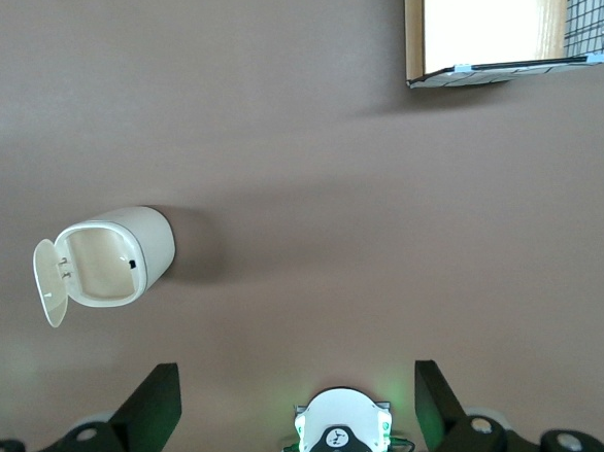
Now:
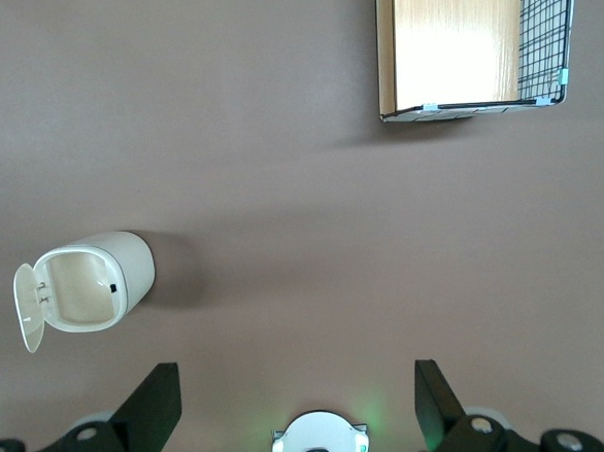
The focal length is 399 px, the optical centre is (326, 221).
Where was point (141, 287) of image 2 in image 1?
[161, 263]
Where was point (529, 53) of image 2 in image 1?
[579, 2]
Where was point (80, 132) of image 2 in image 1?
[96, 105]
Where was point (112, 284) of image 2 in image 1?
[132, 260]
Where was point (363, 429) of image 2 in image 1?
[386, 407]
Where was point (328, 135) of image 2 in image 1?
[350, 103]
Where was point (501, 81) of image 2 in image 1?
[545, 38]
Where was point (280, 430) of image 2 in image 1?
[303, 405]
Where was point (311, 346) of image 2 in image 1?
[334, 323]
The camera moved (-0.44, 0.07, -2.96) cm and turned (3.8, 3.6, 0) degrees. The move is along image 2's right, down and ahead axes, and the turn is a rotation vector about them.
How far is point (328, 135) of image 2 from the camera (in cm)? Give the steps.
Match in image 1: (350, 103)
Lens distortion: small
Corrected for the turn = (350, 103) rotated by (-3.8, -3.6, 0) degrees = (325, 131)
Shift in y = 131 - 135 = -4 px, too small to triangulate
Estimated depth: about 66.4 cm
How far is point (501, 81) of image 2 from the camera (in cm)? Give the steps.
Match in image 1: (545, 38)
Lens distortion: small
Corrected for the turn = (545, 38) rotated by (-3.8, -3.6, 0) degrees = (508, 74)
Shift in x = 508 - 501 = 7 px, too small to triangulate
Estimated depth: about 49.9 cm
